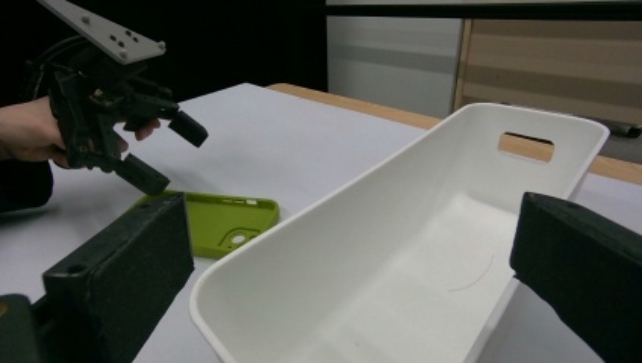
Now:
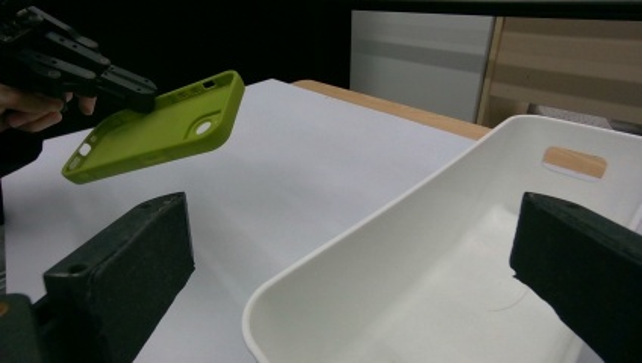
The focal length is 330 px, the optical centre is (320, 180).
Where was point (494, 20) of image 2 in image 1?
[462, 23]
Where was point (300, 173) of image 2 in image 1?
[271, 170]
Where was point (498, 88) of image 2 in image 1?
[471, 88]
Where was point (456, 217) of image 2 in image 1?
[418, 203]
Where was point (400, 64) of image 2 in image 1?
[376, 67]
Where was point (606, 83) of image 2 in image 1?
[569, 81]
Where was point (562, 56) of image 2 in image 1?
[528, 56]
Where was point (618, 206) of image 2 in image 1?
[567, 186]
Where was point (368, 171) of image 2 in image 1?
[338, 166]
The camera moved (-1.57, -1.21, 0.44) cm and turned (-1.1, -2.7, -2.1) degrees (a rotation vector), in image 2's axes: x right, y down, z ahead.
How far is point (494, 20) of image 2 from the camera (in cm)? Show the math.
In image 1: (462, 23)
Lens distortion: small
With the camera's turn undone = (462, 23) rotated by (1.1, 2.7, 2.1) degrees = (488, 17)
Shift in x = 488 - 494 = -6 px, too small to triangulate
Depth ≈ 128.4 cm
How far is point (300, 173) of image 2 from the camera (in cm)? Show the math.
In image 1: (271, 170)
Lens distortion: small
With the camera's turn undone = (271, 170) rotated by (1.1, 2.7, 2.1) degrees = (287, 162)
Shift in x = 287 - 300 = -13 px
Pixels from centre = 287 - 320 = -33 px
Depth = (focal length × move right - pixels from centre × move ahead) / shift = (330 × (-1.57) - (-33) × 0.44) / (-13) = (-518.1 - (-14.52)) / (-13) = -503.58 / (-13) = 38.7 cm
